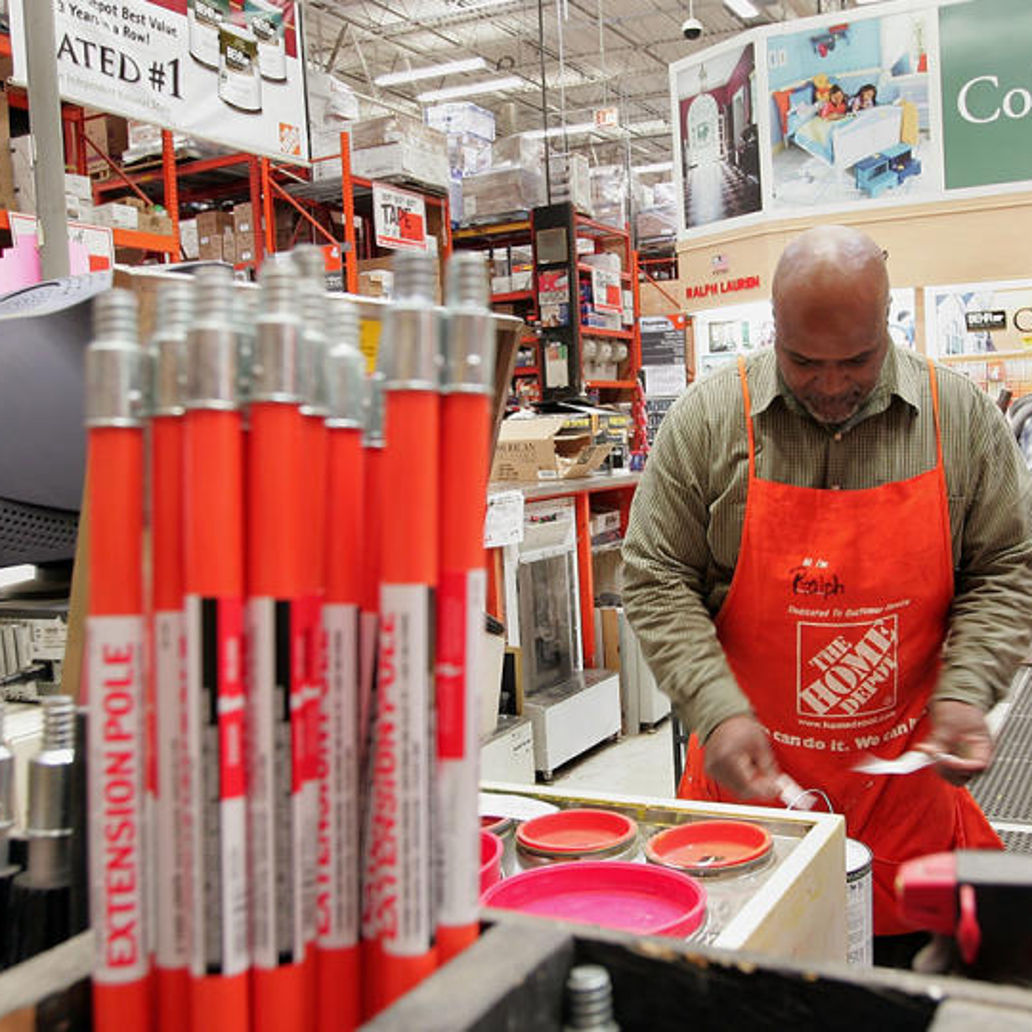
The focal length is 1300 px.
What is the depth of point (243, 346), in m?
0.74
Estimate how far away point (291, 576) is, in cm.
74.0
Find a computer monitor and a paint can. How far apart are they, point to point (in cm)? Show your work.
Computer monitor: pixel (20, 425), depth ~ 162.3 cm
Paint can: pixel (859, 903), depth ~ 162.9 cm
Difference in the image plane ~ 120.6 cm
Depth difference = 162.9 - 162.3 = 0.6 cm
Distance = sqrt(difference in the image plane**2 + depth difference**2) = sqrt(120.6**2 + 0.6**2) = 120.6 cm
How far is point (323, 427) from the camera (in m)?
0.76
